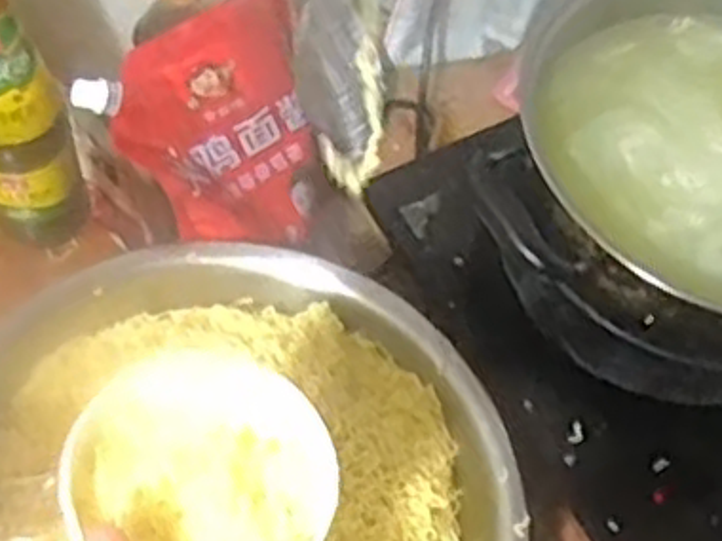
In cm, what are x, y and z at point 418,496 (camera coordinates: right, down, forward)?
(3.3, 13.2, 63.7)

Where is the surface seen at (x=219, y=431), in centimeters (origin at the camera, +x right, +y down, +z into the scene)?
(-5.5, 6.3, 42.0)

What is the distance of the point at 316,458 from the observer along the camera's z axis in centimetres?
42.6

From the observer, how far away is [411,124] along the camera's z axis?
2.975 ft

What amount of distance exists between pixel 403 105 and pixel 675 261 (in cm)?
32.6

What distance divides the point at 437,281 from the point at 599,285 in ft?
0.54

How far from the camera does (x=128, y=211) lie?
730mm

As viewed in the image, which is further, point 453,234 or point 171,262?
point 453,234

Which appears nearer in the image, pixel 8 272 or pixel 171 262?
pixel 171 262

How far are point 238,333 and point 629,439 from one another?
0.26 metres

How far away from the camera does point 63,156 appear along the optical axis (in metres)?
0.74

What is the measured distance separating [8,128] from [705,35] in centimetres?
46.4

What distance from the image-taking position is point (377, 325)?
27.67 inches

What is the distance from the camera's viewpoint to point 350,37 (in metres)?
0.84

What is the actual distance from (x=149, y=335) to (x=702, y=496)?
36.7 cm

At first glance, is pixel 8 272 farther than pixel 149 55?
Yes

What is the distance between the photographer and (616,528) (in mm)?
694

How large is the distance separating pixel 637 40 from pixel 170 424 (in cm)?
46.9

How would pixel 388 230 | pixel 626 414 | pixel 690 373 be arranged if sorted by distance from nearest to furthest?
pixel 690 373 → pixel 626 414 → pixel 388 230

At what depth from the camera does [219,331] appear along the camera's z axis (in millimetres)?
694

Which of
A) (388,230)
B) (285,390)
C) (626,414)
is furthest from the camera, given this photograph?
(388,230)

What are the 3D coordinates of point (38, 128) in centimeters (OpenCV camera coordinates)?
(-21.3, -9.5, 70.3)

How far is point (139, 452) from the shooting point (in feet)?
1.36
